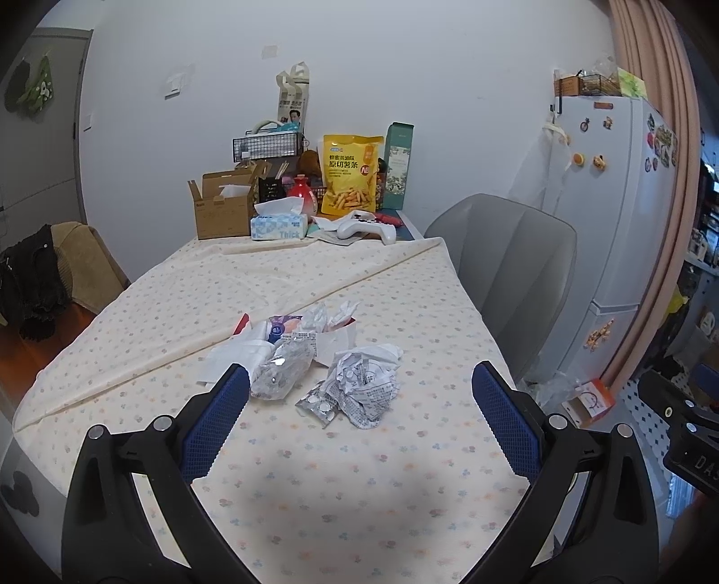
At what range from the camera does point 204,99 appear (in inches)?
33.64

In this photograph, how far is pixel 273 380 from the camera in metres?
0.246

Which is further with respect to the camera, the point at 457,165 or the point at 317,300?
the point at 457,165

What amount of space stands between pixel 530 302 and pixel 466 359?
14.61 inches

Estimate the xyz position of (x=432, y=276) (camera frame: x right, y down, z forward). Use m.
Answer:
(0.151, -0.023, 0.559)

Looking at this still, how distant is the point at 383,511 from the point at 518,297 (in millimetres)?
626

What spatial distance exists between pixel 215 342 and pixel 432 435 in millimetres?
298

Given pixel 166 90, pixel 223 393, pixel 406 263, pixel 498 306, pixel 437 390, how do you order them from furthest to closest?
1. pixel 166 90
2. pixel 498 306
3. pixel 406 263
4. pixel 437 390
5. pixel 223 393

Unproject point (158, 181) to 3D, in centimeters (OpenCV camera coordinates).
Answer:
(-97.1, -51.3, 100.2)

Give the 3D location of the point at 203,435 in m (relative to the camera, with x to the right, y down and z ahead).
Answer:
(-0.049, 0.046, 0.068)

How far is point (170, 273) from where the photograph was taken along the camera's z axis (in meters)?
0.498

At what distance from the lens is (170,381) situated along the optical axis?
0.267 m

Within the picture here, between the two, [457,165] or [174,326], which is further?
[457,165]

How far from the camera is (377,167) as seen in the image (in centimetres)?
91.3

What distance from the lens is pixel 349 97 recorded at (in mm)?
922

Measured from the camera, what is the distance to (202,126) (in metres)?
0.913

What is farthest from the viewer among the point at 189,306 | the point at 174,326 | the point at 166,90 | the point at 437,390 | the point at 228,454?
the point at 166,90

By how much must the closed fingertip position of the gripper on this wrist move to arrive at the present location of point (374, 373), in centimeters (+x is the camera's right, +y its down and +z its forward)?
(1.5, 4.7, 12.6)

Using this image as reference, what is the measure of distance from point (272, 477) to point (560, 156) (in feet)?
4.676

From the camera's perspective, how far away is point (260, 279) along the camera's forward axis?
1.645 ft

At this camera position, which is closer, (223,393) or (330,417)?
(223,393)

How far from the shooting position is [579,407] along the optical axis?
93.6 cm

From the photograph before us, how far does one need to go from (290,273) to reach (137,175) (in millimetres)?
1215

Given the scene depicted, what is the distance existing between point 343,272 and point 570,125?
48.39 inches

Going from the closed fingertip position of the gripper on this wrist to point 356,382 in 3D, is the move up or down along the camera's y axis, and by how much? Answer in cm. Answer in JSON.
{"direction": "down", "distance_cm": 5.5}

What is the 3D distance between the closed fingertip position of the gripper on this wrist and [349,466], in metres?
0.151

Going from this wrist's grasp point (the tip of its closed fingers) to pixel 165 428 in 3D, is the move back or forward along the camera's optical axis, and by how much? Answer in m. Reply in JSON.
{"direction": "back", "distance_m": 0.071}
